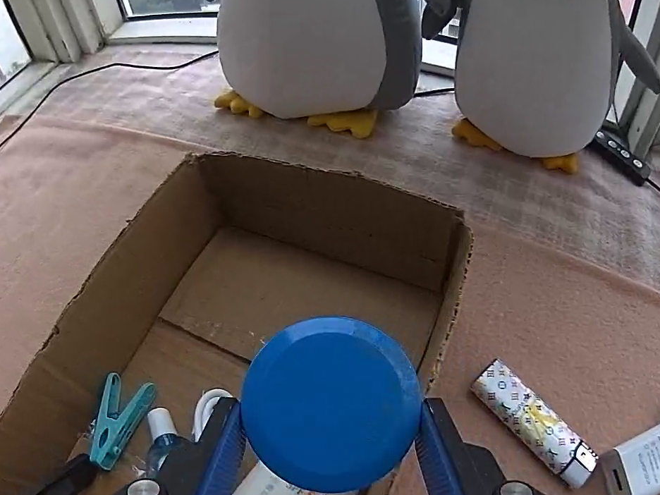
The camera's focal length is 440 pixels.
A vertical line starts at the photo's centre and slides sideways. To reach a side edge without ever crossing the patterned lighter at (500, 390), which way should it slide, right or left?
left

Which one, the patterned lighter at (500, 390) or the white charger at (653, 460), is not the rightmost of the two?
the patterned lighter

